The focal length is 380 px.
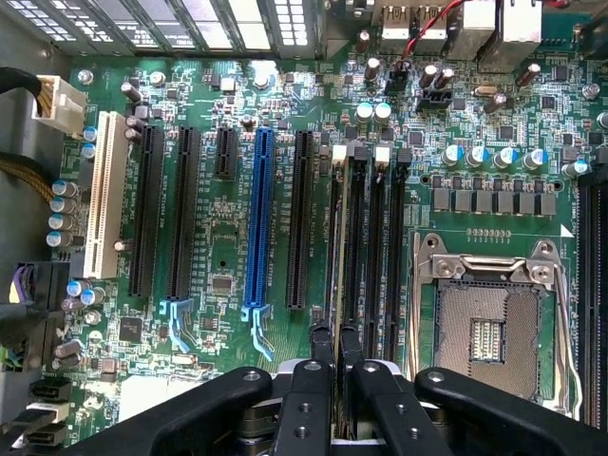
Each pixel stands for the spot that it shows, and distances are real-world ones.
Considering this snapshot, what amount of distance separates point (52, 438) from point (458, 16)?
289mm

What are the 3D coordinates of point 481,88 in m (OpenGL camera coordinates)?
(0.092, 0.075, -0.193)

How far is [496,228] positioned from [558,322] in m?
0.055

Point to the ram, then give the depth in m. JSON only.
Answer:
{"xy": [335, 256], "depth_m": 0.191}

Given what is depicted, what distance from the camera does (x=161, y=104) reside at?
206 mm

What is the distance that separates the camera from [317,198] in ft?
0.642

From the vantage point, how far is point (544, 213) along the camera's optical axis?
18.2 cm

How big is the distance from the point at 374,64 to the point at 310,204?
7.8cm

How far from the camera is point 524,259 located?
184 mm

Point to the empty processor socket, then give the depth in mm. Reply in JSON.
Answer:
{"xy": [489, 332], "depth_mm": 184}

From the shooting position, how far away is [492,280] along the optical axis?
185mm

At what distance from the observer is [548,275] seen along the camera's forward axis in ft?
0.600

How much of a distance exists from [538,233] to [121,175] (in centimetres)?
21.8

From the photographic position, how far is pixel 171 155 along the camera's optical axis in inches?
7.98

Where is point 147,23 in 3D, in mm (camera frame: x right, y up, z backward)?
(-76, 102, -180)

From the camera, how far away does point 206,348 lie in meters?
0.195
